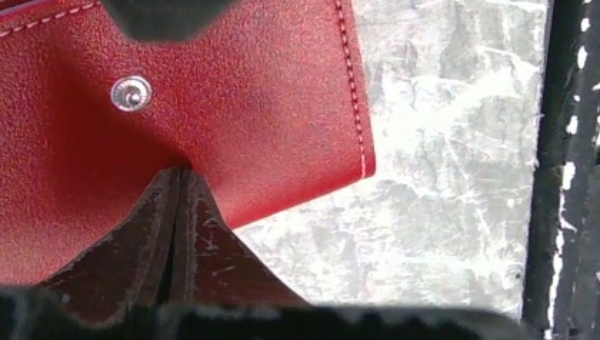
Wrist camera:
How far is the point at (393,107) to the snap stud at pixel (130,95), in centimetres? approx. 7.9 cm
what is distance of the point at (25,45) to the camera
Give it in centimetres. approx. 11.6 cm
What's the straight distance from the point at (25,45) over to the point at (237,299), in centimetres? approx. 7.3 cm
Which of the snap stud at pixel (130,95) and the point at (196,287) is at the front, depth-wise? the point at (196,287)
For this image, determine the depth of the point at (393,107). Give it in centimetres. approx. 17.8 cm
